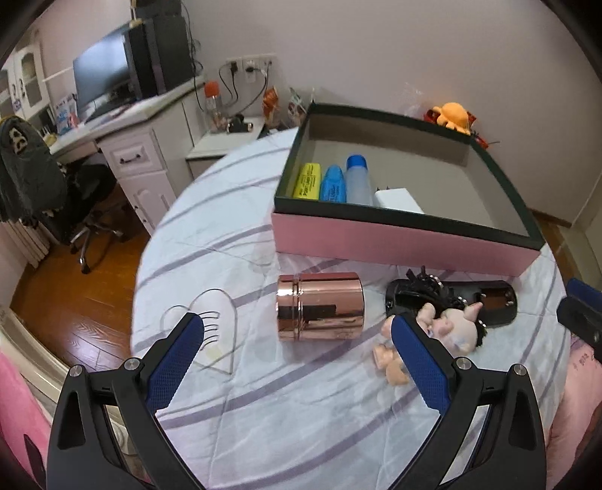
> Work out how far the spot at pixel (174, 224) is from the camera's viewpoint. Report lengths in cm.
22.6 centimetres.
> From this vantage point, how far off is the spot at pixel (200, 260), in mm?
194 millimetres.
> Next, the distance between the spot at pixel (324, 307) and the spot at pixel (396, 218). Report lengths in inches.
3.2 inches.
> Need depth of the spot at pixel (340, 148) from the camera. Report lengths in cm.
31.2 centimetres.
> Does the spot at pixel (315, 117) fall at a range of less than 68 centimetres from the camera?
Yes.
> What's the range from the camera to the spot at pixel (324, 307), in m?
0.130 metres.
